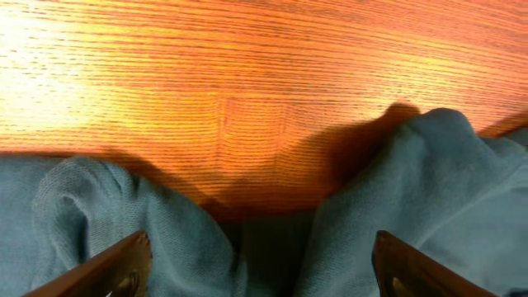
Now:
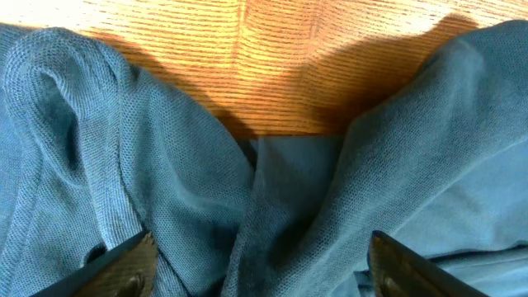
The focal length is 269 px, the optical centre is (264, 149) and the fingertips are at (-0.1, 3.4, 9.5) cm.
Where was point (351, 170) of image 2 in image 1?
[317, 252]
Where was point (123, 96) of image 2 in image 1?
[126, 204]
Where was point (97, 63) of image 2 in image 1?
[106, 179]
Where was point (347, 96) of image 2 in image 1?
[318, 175]
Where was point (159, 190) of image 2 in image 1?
[156, 276]
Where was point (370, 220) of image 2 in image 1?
[341, 294]
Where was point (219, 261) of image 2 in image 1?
out of view
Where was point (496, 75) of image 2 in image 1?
[436, 154]
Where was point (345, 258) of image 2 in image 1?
out of view
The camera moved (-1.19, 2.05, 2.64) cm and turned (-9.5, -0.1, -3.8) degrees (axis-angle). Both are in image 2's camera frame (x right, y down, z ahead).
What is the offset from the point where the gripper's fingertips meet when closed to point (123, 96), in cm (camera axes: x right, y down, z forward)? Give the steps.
Match in image 1: (126, 204)
Lens distortion: small
Corrected for the turn = (126, 204) rotated by (9.5, 0.1, 3.8) degrees = (127, 150)
Disparity in y = 150 - 96 = 54 px
Pixels from centre = 150 - 149 = 1 px
Depth = (focal length * move down - pixels from centre * move ahead) / disparity = (269 * 2.05 - 1 * 2.64) / 54 = (551.45 - 2.64) / 54 = 548.81 / 54 = 10.2 cm
Right of the camera = (x - centre x) * depth / focal length = (123 - 264) * 10.2 / 269 = -5.3 cm
Down from the camera = (y - centre y) * depth / focal length = (96 - 149) * 10.2 / 269 = -2.0 cm
Offset = (right, down, depth) - fingertips = (-5.3, -2.0, 10.2) - (-0.1, 3.4, 9.5) = (-5.2, -5.4, 0.7) cm
Between the fingers? no
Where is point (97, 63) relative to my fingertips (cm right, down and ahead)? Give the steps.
Match in image 1: (106, 179)
Lens distortion: small
Corrected for the turn = (106, 179) rotated by (9.5, 0.1, 3.8) degrees = (107, 124)
Disparity in y = 124 - 63 = 61 px
Pixels from centre = 124 - 149 = -25 px
Depth = (focal length * move down - pixels from centre * move ahead) / disparity = (269 * 2.05 - (-25) * 2.64) / 61 = (551.45 - (-66)) / 61 = 617.45 / 61 = 10.1 cm
Right of the camera = (x - centre x) * depth / focal length = (97 - 264) * 10.1 / 269 = -6.3 cm
Down from the camera = (y - centre y) * depth / focal length = (63 - 149) * 10.1 / 269 = -3.2 cm
Offset = (right, down, depth) - fingertips = (-6.3, -3.2, 10.1) - (-0.1, 3.4, 9.5) = (-6.2, -6.6, 0.6) cm
Between the fingers? no
